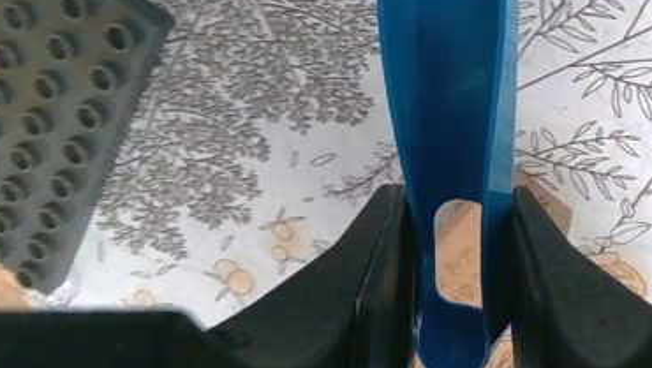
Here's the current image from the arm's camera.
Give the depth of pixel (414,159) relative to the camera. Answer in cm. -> I'd estimate 12.4 cm.
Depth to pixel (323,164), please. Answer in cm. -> About 23.7 cm from the camera.
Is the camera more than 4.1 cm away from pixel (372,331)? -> yes
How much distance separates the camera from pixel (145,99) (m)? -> The camera is 0.254 m from pixel (145,99).
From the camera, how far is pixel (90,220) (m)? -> Roughly 0.291 m.
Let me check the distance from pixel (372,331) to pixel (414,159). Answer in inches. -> It's about 1.4 in.
